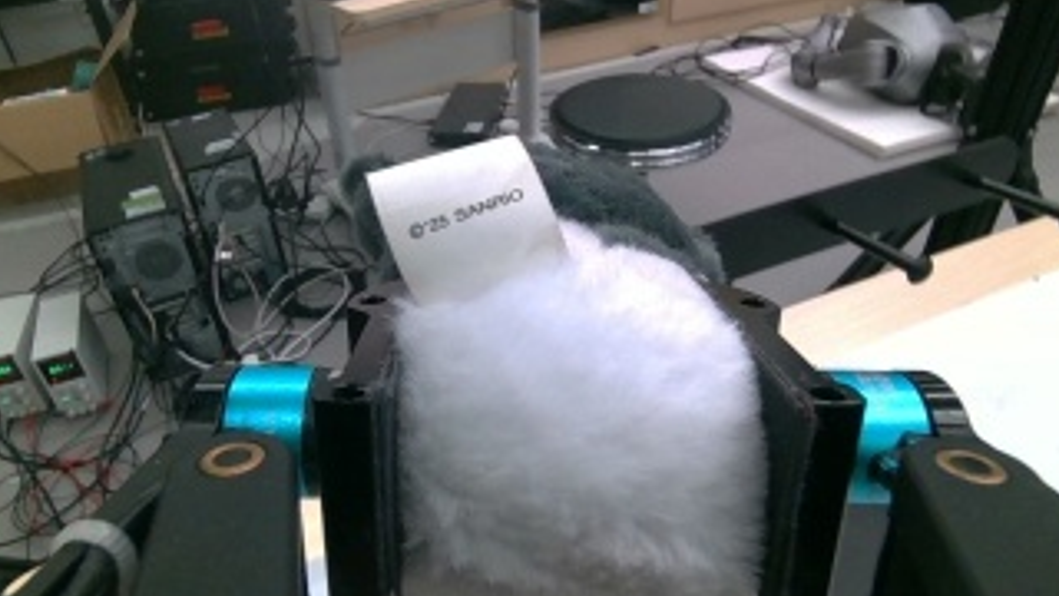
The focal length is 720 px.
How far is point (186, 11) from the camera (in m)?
2.33
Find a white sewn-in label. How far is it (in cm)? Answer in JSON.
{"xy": [468, 223], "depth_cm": 9.2}
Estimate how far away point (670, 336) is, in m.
0.08
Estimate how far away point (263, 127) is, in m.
2.48
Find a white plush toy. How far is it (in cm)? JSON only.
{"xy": [580, 435], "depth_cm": 7.9}
